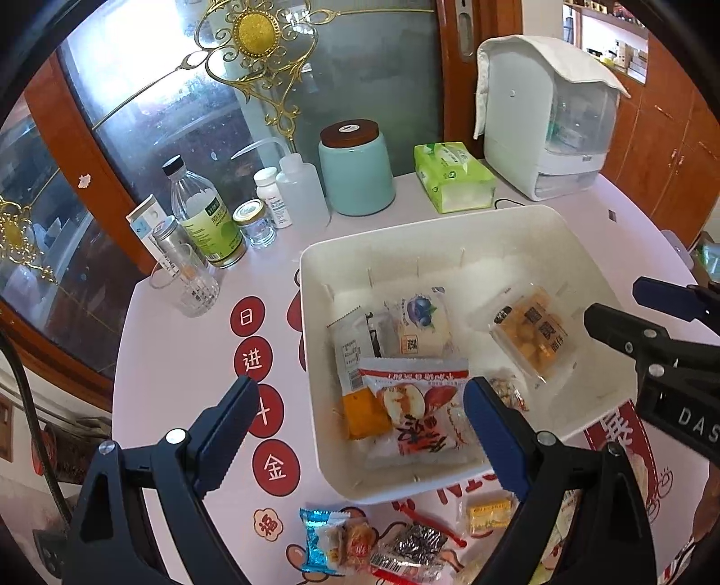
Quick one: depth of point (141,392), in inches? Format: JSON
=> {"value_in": 12.3}
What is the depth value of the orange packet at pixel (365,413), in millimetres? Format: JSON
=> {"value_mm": 234}
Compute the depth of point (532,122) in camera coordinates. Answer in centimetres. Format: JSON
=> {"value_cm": 27.9}
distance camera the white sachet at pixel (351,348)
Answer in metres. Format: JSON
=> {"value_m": 0.265}
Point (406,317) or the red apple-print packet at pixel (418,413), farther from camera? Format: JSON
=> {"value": "point (406,317)"}
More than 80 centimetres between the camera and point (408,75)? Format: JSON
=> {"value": false}
